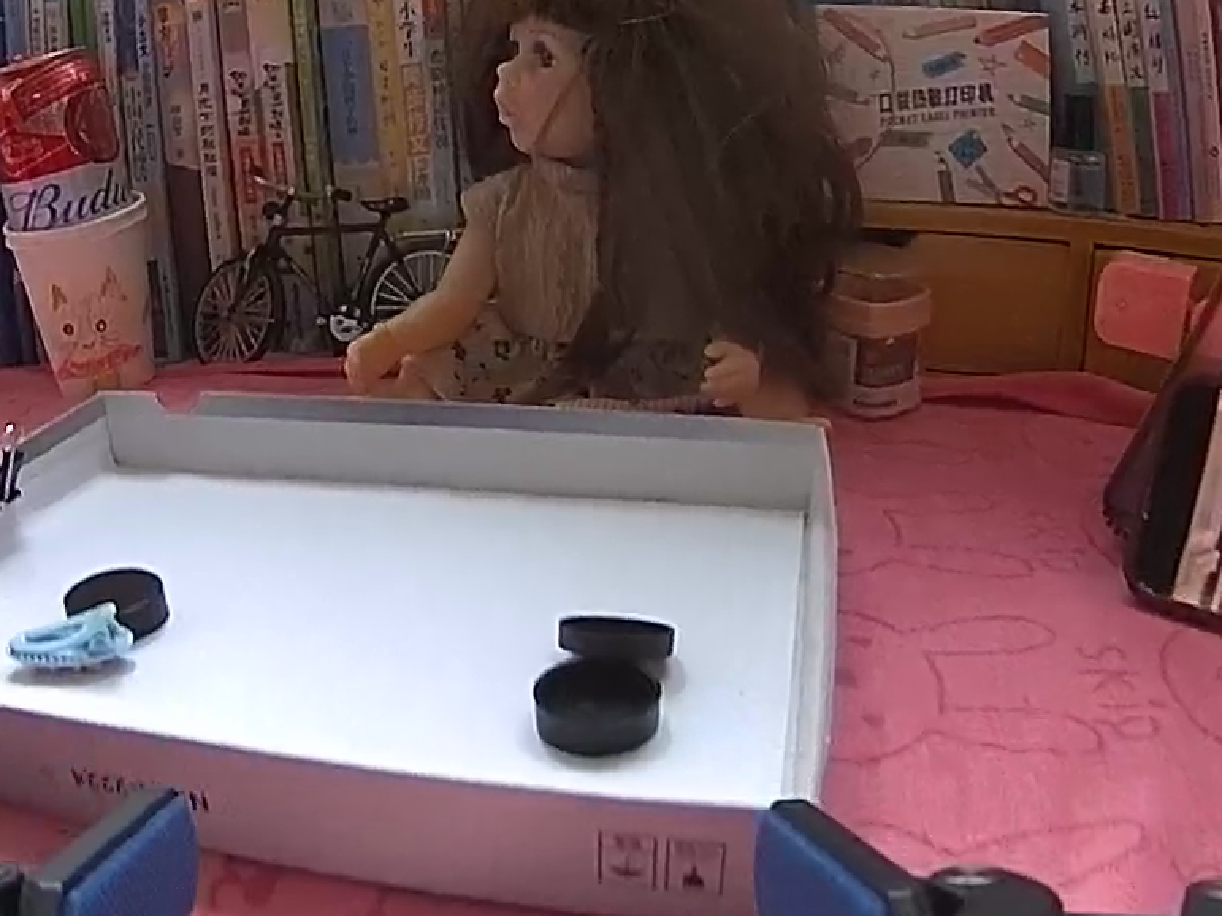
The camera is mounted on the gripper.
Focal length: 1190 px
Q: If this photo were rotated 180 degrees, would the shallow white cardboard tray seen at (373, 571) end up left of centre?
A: no
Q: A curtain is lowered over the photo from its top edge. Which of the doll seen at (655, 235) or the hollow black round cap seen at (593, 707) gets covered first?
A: the doll
